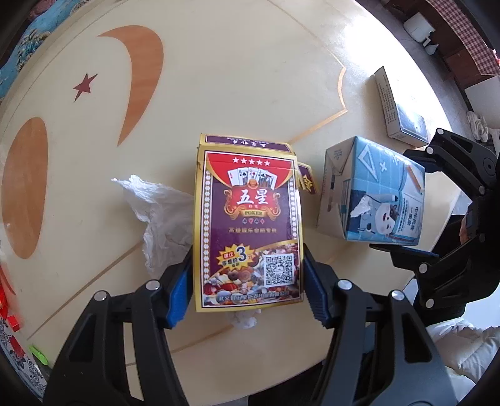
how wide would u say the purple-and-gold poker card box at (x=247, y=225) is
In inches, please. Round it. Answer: 2 in
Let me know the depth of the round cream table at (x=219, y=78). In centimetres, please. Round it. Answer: 14 cm
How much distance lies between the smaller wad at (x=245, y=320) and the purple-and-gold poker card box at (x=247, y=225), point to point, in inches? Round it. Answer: 3 in
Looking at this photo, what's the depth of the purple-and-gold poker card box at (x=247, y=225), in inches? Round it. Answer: 4 in
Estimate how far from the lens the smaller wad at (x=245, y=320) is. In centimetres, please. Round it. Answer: 11 cm
